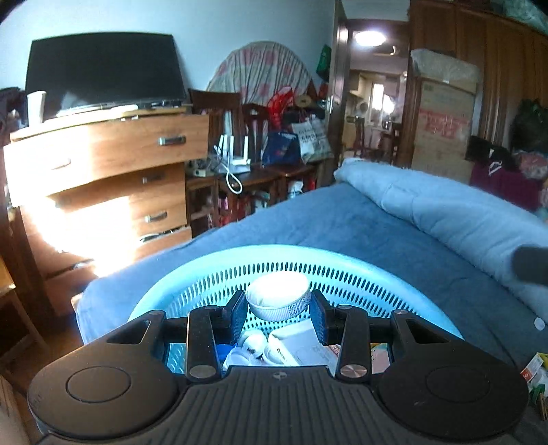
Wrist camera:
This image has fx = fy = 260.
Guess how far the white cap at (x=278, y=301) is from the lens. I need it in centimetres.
14 cm
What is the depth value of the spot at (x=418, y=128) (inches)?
60 in
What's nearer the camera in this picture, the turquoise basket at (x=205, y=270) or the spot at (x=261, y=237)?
the turquoise basket at (x=205, y=270)
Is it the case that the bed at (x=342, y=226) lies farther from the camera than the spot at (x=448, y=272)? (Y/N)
Y
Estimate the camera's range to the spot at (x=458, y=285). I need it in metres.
0.54 m
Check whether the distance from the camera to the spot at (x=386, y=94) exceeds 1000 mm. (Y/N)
Y
